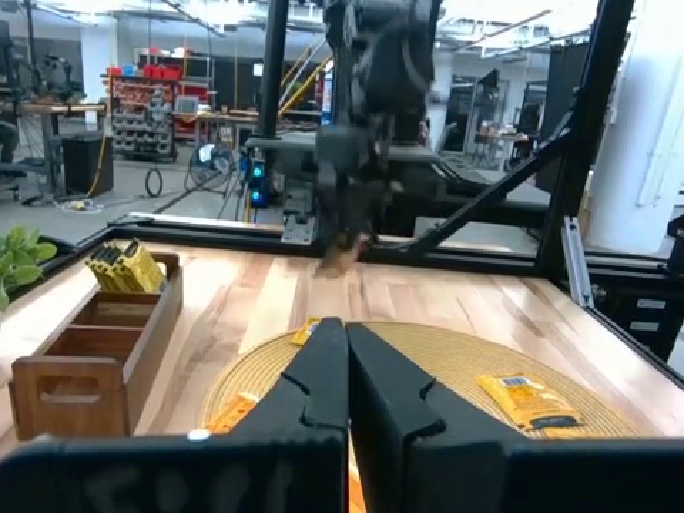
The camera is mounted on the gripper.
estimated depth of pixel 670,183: 3.3m
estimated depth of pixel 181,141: 4.4m
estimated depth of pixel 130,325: 0.4m
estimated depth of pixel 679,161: 3.2m
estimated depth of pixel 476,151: 4.2m
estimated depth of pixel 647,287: 0.9m
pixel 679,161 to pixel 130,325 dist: 3.8m
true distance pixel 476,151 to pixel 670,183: 1.5m
